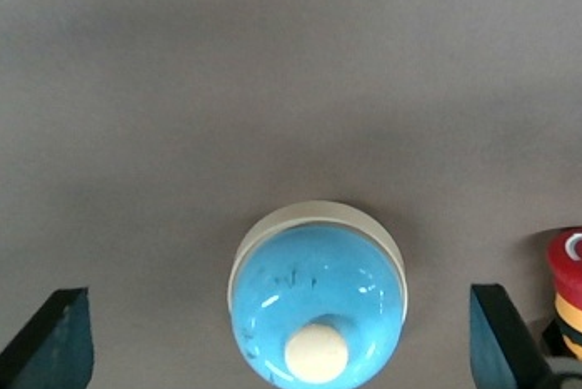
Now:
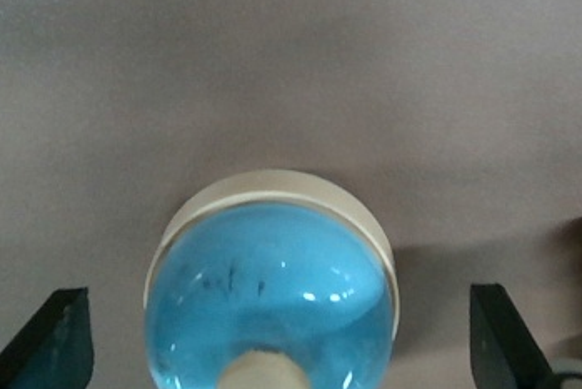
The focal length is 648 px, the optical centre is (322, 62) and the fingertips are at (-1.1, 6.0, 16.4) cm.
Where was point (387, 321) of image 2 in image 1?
[399, 306]
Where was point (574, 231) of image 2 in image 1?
[532, 243]
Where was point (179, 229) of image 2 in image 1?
[253, 243]
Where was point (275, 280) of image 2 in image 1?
[322, 278]
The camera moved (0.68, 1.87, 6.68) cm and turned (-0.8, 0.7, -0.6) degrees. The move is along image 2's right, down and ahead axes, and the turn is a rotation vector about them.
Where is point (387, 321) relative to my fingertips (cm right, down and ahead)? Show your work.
Same point in image 1: (399, 306)
Lens distortion: small
With the camera's turn undone = (399, 306) rotated by (0.8, -0.7, 0.6) degrees = (388, 296)
Disparity in y = 296 − 321 = -25 px
Pixels from centre = 296 − 62 = 234 px
Depth = (focal length × move down − pixels from centre × move ahead) ÷ disparity = (648 × 1.87 − 234 × 6.68) ÷ (-25) = (1211.76 − 1563.12) ÷ (-25) = -351.36 ÷ (-25) = 14.1 cm
Right of the camera = (x − centre x) × depth ÷ focal length = (387 − 322) × 14.1 ÷ 648 = 1.4 cm
Down from the camera = (y − centre y) × depth ÷ focal length = (321 − 62) × 14.1 ÷ 648 = 5.6 cm
From the fingertips = (right, down, depth) − fingertips = (1.4, 5.6, 14.1) − (-1.1, 6.0, 16.4) = (2.5, -0.4, -2.3) cm
Between the fingers? maybe
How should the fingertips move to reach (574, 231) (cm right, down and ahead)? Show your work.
Same point in image 1: (532, 243)
Lens distortion: small
With the camera's turn undone = (532, 243) rotated by (0.8, -0.7, 0.6) degrees = (521, 235)
Disparity in x = 521 − 574 = -53 px
Pixels from centre = 521 − 322 = 199 px
Depth = (focal length × move right − pixels from centre × move ahead) ÷ disparity = (648 × 0.68 − 199 × 6.68) ÷ (-53) = (440.64 − 1329.32) ÷ (-53) = -888.68 ÷ (-53) = 16.8 cm
Right of the camera = (x − centre x) × depth ÷ focal length = (574 − 322) × 16.8 ÷ 648 = 6.5 cm
Down from the camera = (y − centre y) × depth ÷ focal length = (231 − 62) × 16.8 ÷ 648 = 4.4 cm
From the fingertips = (right, down, depth) − fingertips = (6.5, 4.4, 16.8) − (-1.1, 6.0, 16.4) = (7.6, -1.6, 0.4) cm
Between the fingers? no
